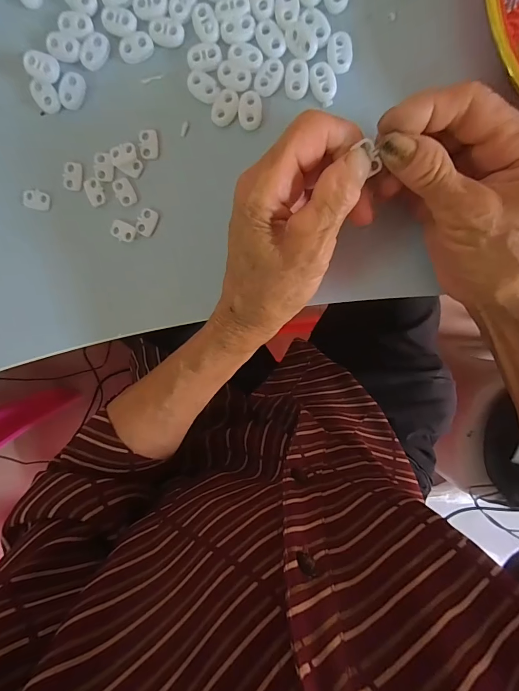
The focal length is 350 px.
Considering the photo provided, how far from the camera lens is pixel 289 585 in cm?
17.6

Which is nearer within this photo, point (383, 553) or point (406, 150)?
point (406, 150)

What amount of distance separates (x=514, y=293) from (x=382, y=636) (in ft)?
0.60

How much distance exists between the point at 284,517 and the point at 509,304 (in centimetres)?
17.7

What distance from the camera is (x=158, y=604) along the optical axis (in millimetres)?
181

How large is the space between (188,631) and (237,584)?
2.9 cm

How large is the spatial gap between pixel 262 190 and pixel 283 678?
212mm

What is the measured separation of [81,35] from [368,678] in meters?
0.39

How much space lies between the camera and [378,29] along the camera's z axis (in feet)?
0.72

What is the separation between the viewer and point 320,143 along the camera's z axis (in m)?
0.17

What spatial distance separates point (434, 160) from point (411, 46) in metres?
0.11

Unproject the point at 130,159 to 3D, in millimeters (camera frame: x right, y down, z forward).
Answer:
(-87, -126, 239)

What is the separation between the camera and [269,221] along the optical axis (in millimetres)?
176

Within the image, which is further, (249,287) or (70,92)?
(70,92)

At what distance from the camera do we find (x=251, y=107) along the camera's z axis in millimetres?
227

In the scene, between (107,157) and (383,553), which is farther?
(107,157)

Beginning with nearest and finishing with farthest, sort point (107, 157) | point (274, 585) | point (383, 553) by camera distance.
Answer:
point (274, 585) < point (383, 553) < point (107, 157)

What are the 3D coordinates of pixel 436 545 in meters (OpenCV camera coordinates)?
(0.107, 0.121, 0.214)

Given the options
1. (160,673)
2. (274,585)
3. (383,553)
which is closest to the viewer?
(160,673)

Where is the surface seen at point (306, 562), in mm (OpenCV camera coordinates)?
(26, 120, 195)

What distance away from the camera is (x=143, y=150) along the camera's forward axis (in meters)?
0.24

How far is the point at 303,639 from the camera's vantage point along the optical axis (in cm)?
15.5

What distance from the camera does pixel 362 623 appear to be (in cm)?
17.4
